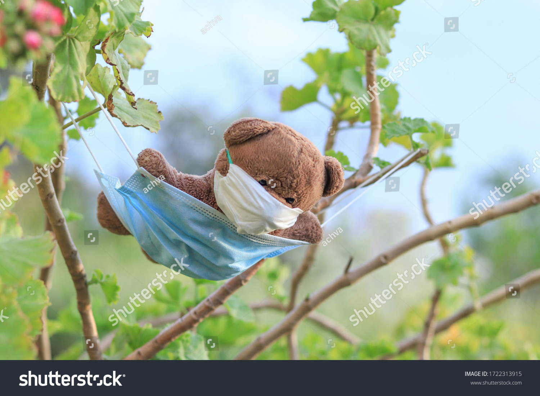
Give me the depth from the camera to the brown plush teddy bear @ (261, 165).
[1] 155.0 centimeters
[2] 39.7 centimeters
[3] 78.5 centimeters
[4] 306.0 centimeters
[2] 39.7 centimeters
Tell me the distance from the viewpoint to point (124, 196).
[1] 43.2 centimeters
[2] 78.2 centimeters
[1] 43.2 centimeters
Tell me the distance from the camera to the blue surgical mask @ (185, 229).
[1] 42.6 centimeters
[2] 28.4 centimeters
[1] 42.6 centimeters
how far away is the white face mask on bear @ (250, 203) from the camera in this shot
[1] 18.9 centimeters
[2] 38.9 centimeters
[2] 38.9 centimeters
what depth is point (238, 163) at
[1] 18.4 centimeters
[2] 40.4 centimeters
[2] 40.4 centimeters
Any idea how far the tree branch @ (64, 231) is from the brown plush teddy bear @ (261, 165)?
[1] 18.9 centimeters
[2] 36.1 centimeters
[1] 18.9 centimeters
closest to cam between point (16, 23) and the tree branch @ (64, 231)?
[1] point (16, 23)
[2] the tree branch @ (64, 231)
[1] point (16, 23)
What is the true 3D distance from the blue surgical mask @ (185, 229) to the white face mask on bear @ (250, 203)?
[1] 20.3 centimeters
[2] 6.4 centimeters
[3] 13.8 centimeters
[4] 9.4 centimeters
[2] 6.4 centimeters
